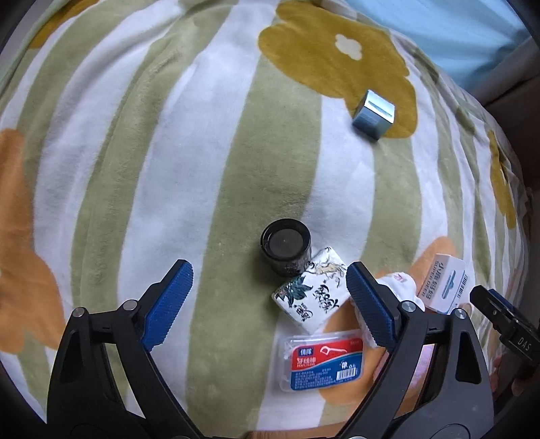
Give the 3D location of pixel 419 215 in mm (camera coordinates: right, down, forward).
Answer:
(169, 8, 192)

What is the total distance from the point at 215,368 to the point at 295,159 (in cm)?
19.2

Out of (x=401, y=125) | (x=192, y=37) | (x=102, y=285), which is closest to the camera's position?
(x=102, y=285)

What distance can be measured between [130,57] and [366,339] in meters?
0.348

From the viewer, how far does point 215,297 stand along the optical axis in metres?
0.149

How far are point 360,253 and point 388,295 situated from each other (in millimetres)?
102

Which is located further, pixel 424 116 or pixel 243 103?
pixel 424 116

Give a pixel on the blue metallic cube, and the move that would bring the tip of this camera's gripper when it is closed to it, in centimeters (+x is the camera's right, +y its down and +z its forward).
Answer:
[373,113], offset (10.6, -13.2, 4.8)

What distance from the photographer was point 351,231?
17.4 centimetres

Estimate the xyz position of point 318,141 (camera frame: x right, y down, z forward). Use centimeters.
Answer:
(4.2, -5.8, 17.2)

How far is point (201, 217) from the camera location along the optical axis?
0.152 m

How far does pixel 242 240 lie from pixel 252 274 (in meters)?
0.028

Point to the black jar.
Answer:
(286, 247)

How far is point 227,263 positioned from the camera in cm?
15.4

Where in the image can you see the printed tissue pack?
(312, 290)

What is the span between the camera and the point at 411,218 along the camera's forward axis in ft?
0.626

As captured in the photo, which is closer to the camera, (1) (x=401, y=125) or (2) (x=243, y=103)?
(2) (x=243, y=103)

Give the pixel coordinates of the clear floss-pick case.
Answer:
(322, 361)

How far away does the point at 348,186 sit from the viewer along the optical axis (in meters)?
0.175

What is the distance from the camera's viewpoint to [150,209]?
5.69 inches

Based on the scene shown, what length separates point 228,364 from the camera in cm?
13.7
